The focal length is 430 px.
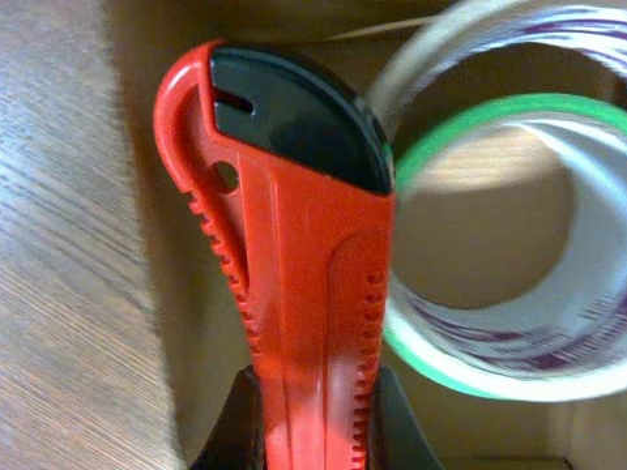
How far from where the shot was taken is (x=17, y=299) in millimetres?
192

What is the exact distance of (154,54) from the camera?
15.9cm

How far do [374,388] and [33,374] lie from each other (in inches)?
7.65

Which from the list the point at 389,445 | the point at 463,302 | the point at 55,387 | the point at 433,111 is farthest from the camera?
the point at 55,387

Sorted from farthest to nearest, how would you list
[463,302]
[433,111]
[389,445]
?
[463,302]
[433,111]
[389,445]

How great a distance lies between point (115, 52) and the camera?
6.28 inches

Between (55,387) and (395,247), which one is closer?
(395,247)

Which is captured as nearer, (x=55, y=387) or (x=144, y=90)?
(x=144, y=90)

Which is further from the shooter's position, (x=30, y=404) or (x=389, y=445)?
(x=30, y=404)

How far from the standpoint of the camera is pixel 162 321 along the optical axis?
19.0 cm

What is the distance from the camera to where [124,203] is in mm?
176

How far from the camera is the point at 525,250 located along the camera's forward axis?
0.168 meters

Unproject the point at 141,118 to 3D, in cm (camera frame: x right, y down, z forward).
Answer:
(-6.7, -4.6, 16.6)

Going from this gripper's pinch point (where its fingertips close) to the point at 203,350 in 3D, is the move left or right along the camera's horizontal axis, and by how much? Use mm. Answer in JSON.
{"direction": "left", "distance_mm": 51}

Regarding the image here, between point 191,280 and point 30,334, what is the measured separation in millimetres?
84

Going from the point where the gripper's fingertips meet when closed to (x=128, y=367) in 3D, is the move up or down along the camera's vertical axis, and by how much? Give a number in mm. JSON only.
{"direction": "down", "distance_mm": 27}

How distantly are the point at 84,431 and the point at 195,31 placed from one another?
0.636 feet

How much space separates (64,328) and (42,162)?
0.076 metres

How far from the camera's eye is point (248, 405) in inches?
2.97

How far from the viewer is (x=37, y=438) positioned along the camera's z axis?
214 mm

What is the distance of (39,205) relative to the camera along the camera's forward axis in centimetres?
17.9

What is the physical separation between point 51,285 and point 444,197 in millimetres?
174

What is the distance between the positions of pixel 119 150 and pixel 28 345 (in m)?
0.106

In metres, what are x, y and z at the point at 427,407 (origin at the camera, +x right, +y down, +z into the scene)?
(0.052, 0.078, 0.191)

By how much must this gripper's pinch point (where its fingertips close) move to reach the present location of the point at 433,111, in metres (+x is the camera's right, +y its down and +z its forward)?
(0.043, -0.080, 0.061)

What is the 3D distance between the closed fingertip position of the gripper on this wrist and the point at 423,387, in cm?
11.0

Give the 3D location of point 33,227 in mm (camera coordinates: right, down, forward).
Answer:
(-120, -3, 182)
